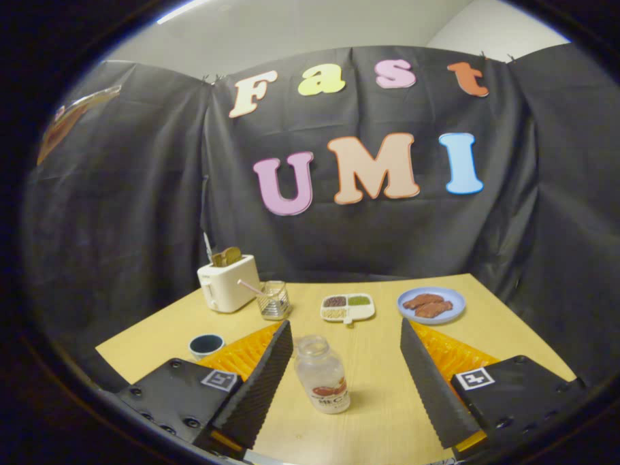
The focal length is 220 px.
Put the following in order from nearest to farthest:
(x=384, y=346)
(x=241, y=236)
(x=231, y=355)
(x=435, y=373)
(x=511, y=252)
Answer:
(x=435, y=373) → (x=231, y=355) → (x=384, y=346) → (x=511, y=252) → (x=241, y=236)

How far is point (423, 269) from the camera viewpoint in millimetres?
824

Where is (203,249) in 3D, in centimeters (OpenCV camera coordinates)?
(-61.1, 10.4, 117.0)

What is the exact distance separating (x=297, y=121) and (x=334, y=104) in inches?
7.18

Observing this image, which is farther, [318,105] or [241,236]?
[241,236]

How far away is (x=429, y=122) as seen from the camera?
70.4 cm

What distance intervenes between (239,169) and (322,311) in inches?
32.86

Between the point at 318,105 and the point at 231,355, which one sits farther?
the point at 318,105

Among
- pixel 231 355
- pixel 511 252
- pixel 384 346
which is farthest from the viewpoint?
pixel 511 252

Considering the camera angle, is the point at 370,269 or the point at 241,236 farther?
the point at 241,236

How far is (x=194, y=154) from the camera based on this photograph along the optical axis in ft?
3.467

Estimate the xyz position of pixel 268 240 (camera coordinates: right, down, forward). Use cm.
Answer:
(-19.8, 4.3, 104.4)

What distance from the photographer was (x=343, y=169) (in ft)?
2.819

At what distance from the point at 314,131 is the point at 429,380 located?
0.983 meters

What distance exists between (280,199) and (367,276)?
547 mm

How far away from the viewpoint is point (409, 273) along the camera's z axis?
2.783 ft

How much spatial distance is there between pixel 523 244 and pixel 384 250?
0.658m

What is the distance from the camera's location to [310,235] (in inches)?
38.03

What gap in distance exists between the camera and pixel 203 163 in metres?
1.108

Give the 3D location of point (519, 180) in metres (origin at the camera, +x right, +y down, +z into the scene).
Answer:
(0.849, -0.265, 0.595)

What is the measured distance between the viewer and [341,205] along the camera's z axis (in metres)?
0.894

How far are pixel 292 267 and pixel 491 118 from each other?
121.0 cm

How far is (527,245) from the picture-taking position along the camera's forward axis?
627 millimetres
